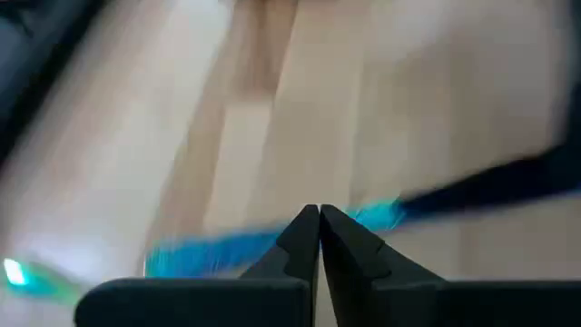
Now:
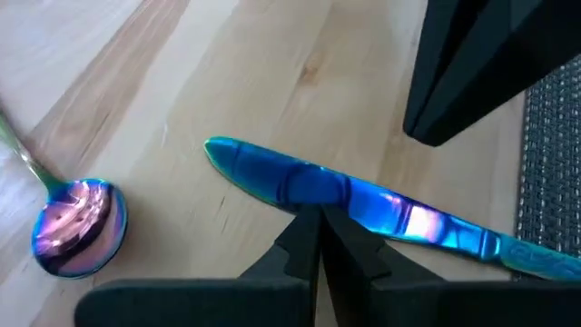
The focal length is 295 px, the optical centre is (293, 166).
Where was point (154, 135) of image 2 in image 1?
hidden
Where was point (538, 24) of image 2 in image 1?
moved
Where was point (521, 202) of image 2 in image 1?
out of view
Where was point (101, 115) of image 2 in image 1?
hidden
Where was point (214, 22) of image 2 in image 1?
[255, 161]
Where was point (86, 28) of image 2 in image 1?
[143, 198]
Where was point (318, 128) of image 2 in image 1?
hidden
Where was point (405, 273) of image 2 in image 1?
on the gripper
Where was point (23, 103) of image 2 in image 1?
hidden
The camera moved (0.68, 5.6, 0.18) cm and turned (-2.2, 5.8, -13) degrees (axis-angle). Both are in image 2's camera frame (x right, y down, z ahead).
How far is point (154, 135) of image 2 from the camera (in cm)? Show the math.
Same point in image 1: hidden, so can't triangulate
Estimated depth ≈ 11.7 cm
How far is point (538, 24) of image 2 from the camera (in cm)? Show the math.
Same point in image 1: it moved, so can't triangulate
Estimated depth ≈ 6.2 cm
